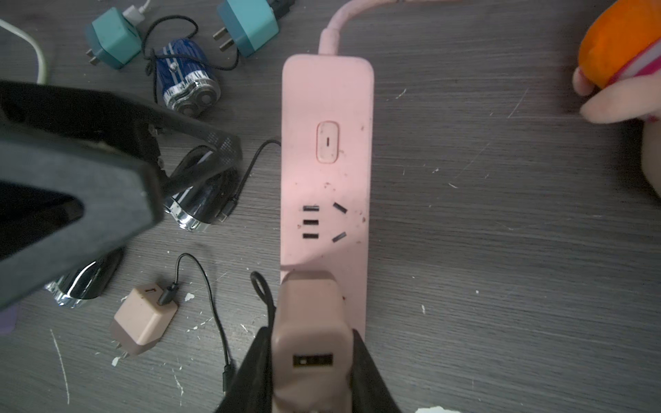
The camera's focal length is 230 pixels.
Depth-wise, of the loose beige charger and the beige charger plug, the nearer is the beige charger plug.
The picture puts the desk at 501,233 at a depth of 18.1 cm.
The estimated width of the loose beige charger is 4.6 cm.
The picture puts the electric shaver at 194,210 at a depth of 20.5 cm.
When the blue shaver at 186,80 and the pink power strip are compared by distance to the camera, the closer is the pink power strip.
